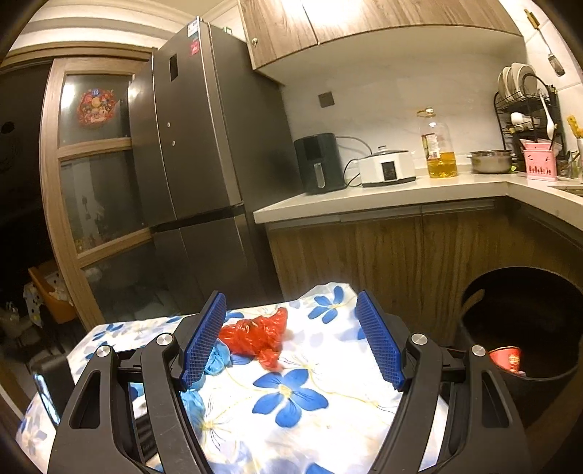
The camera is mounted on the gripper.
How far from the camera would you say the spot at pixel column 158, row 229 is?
around 1.099 m
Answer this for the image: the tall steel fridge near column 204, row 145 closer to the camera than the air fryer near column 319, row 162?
yes
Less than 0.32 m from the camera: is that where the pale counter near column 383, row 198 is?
no
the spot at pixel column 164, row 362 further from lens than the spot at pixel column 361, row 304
no
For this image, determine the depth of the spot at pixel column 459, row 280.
around 0.650 m
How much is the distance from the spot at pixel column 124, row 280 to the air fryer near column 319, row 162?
around 1.271 m
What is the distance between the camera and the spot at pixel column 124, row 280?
around 1.051 m
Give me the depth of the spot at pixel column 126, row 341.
around 0.374 m
